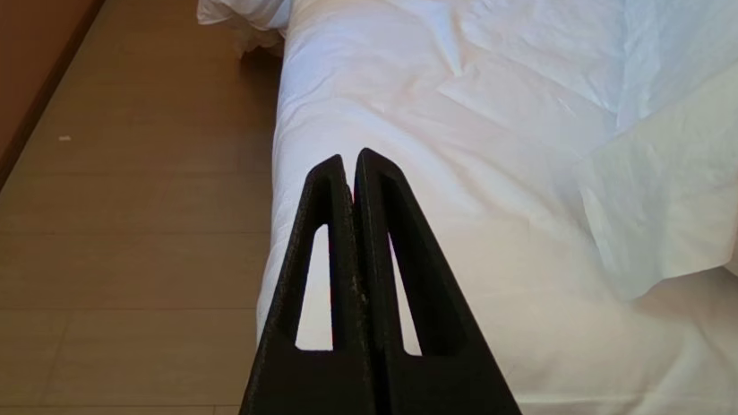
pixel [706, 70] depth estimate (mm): 504
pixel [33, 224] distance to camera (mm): 1228
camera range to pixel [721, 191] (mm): 368
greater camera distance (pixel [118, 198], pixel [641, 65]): pixel [118, 198]
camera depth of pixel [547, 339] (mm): 443
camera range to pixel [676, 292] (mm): 468
